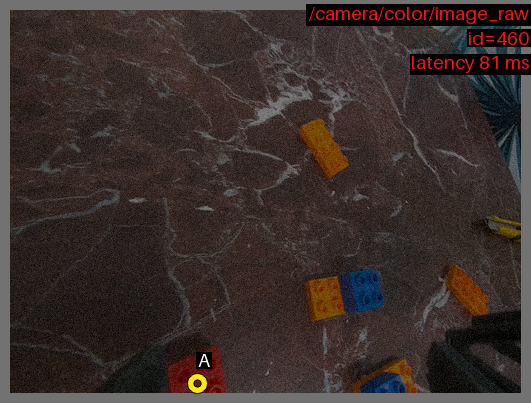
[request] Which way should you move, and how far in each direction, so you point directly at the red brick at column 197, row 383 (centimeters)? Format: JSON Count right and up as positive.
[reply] {"right_cm": -6.0, "up_cm": -8.5}
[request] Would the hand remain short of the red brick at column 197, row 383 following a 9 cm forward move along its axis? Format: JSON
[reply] {"answer": false}
